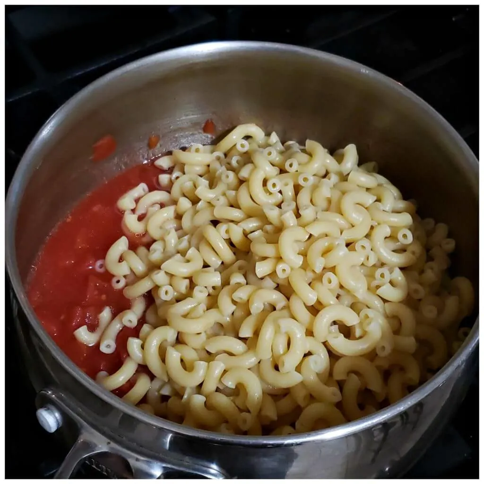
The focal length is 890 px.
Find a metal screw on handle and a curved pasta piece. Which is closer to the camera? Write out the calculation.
Metal screw on handle: pixel (49, 418), depth: about 33.8 cm
Curved pasta piece: pixel (357, 343), depth: about 37.7 cm
Compare the depths: 33.8 < 37.7
Answer: metal screw on handle
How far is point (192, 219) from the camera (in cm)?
42.5
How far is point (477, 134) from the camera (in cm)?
46.0
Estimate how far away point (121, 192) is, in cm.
45.3
